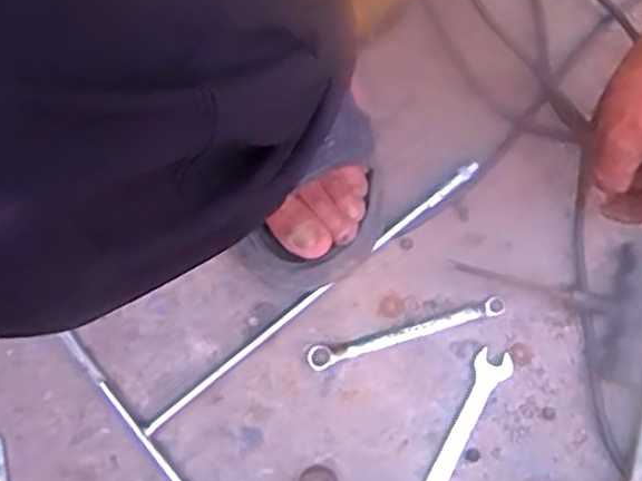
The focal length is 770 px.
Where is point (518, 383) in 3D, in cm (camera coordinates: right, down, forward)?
(13.4, 9.7, 52.0)

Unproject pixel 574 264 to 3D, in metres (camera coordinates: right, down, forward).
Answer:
(0.178, 0.017, 0.537)

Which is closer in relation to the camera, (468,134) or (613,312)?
(613,312)

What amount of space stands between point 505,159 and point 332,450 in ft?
0.785

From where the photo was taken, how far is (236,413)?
0.506 m

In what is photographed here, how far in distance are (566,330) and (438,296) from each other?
90mm

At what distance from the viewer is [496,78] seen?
1.878 feet

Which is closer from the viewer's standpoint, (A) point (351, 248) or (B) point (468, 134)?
(A) point (351, 248)

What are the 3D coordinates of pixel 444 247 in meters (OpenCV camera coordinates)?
(0.087, 0.005, 0.542)

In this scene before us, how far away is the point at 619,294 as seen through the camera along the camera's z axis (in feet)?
1.713

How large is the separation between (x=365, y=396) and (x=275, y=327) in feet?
0.247

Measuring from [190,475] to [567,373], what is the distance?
259mm

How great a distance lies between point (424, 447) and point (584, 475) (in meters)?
0.105

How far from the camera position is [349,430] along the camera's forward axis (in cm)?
51.3

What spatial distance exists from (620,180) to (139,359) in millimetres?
329

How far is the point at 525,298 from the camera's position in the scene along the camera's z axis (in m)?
0.529

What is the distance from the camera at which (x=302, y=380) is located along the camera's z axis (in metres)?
0.521

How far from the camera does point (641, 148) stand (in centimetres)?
42.9

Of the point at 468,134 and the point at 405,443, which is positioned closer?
the point at 405,443

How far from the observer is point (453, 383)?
1.702 ft

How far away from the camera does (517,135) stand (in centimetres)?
55.8
